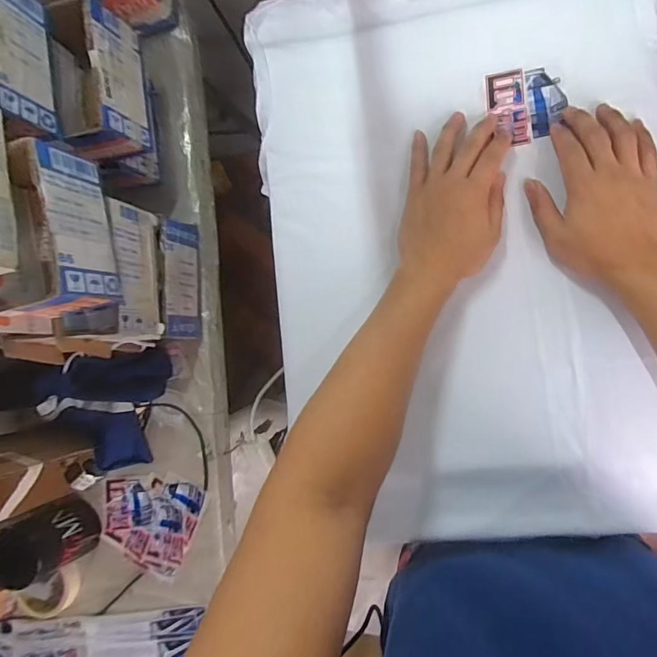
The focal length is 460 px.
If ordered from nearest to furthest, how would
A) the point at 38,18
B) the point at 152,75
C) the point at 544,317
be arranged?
the point at 544,317 < the point at 38,18 < the point at 152,75

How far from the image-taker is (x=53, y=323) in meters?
0.578

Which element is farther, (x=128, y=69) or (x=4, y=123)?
(x=128, y=69)

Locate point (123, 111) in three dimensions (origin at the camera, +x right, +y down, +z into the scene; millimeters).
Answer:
(-233, -258, 606)

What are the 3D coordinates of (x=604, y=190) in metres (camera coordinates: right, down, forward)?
(0.241, -0.120, 0.367)

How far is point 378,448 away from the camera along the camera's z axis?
0.366 metres

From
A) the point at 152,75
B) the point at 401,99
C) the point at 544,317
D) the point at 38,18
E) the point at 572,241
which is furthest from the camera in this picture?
the point at 152,75

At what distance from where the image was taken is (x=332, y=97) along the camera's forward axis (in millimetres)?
508

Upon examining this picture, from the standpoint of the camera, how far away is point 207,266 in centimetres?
73.4

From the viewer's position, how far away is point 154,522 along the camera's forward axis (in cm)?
73.8

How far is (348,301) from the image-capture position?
0.500m

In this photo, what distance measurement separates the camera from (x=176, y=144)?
2.420ft

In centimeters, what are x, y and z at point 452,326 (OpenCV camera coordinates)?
(13.1, -0.3, 45.8)

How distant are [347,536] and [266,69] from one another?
48.5 cm

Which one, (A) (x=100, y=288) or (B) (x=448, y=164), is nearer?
(B) (x=448, y=164)

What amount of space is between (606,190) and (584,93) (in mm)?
124

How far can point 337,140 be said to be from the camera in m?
0.507

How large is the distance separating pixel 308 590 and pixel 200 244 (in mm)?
550

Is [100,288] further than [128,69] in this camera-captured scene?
No

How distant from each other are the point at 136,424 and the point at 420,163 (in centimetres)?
54.0

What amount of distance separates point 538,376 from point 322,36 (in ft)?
1.417

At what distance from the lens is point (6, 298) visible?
1.767 ft

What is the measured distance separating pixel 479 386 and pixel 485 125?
0.842 ft
